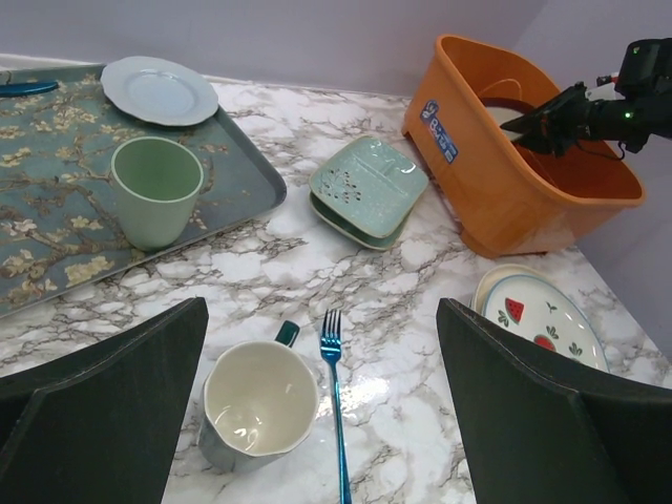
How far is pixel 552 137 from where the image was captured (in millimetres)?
642

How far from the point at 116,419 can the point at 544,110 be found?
0.709 meters

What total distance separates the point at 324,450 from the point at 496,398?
34.2 cm

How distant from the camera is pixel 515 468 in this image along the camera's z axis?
86 millimetres

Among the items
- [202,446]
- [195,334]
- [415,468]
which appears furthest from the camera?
[415,468]

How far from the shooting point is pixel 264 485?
0.360 meters

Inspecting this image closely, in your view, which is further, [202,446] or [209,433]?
[202,446]

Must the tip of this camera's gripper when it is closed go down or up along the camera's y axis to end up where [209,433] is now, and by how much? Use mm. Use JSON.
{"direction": "down", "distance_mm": 107}

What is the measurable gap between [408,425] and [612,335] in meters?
0.445

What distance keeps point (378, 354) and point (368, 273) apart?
0.371 ft

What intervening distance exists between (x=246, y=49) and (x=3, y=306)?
0.506 metres

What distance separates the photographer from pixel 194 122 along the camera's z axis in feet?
1.818

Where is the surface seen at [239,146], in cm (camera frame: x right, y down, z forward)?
(-14.1, -15.8, 58.6)

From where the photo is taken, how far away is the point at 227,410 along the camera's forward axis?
0.377 meters

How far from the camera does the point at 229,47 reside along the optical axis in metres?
0.647

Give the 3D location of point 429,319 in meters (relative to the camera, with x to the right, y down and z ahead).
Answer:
(0.120, 0.083, 0.542)

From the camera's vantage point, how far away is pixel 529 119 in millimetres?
651

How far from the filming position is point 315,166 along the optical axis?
632mm

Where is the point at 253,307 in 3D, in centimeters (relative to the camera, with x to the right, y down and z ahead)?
(-9.5, 5.6, 45.6)

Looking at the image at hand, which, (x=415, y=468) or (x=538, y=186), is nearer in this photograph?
(x=415, y=468)

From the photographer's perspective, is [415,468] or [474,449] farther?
[415,468]

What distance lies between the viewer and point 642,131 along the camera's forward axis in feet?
1.771

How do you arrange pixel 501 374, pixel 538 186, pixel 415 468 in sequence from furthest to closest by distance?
pixel 538 186 > pixel 415 468 > pixel 501 374

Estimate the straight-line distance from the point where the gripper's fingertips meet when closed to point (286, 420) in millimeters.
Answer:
216

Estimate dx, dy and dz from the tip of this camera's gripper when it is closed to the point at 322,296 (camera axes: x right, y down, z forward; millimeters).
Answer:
(-13, 29, 349)

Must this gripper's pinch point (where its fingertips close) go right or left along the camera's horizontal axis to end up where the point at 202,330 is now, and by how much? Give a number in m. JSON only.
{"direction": "left", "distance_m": 0.043}

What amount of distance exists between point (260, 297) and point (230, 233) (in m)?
0.093
